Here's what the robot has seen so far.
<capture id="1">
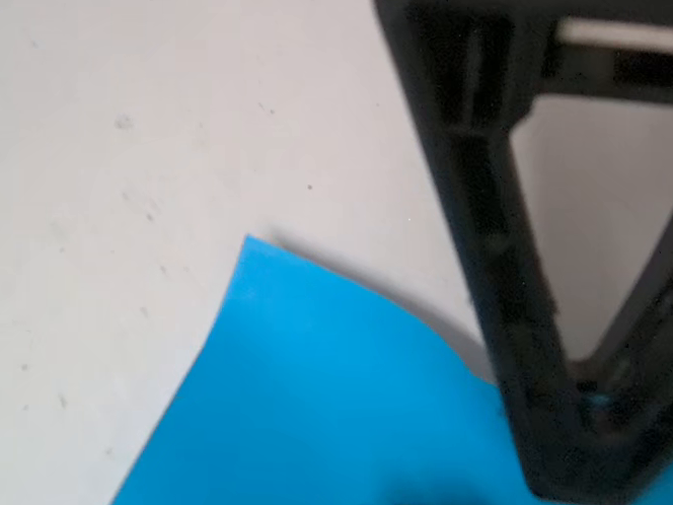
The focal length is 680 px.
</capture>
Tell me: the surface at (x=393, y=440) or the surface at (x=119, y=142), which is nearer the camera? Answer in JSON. {"answer": "surface at (x=393, y=440)"}
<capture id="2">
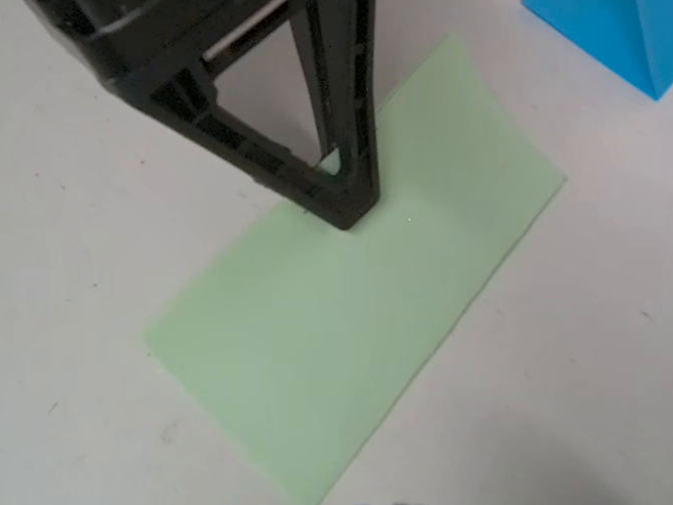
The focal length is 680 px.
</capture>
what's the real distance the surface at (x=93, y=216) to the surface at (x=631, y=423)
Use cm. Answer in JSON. {"answer_cm": 15.7}
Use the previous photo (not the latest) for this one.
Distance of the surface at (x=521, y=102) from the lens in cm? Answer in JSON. {"answer_cm": 6.5}
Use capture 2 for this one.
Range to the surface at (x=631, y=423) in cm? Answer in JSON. {"answer_cm": 17.9}
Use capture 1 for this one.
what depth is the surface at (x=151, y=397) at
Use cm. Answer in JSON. {"answer_cm": 11.7}
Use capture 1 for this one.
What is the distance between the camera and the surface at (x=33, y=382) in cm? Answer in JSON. {"answer_cm": 11.9}
